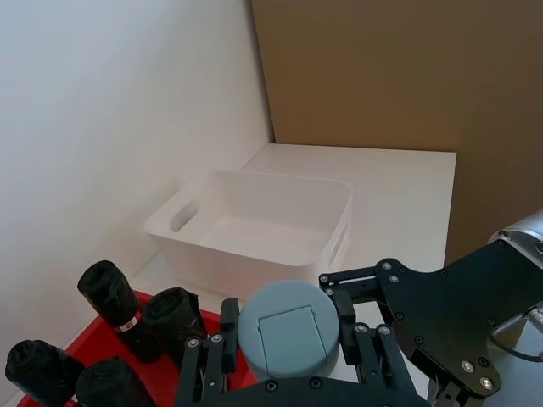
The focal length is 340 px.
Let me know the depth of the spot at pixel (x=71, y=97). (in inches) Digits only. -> 19
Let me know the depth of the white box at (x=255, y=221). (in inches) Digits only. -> 26
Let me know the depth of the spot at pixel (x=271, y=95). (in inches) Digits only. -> 35
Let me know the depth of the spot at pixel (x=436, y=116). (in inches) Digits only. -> 29
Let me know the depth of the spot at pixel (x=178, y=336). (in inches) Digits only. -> 13
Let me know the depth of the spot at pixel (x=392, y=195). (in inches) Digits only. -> 27
